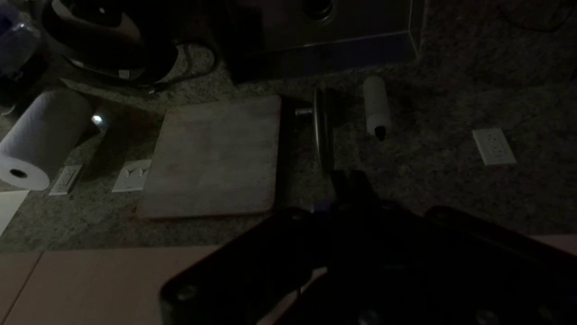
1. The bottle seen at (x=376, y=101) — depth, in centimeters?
86.6 cm.
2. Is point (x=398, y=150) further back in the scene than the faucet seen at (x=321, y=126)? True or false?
True.
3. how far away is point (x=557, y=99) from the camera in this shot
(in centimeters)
86.9 cm.
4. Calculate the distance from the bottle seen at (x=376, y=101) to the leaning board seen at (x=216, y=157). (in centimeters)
46.0 cm.
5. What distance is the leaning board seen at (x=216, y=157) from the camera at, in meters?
0.925 m.
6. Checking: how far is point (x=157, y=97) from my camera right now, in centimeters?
104.7 cm.
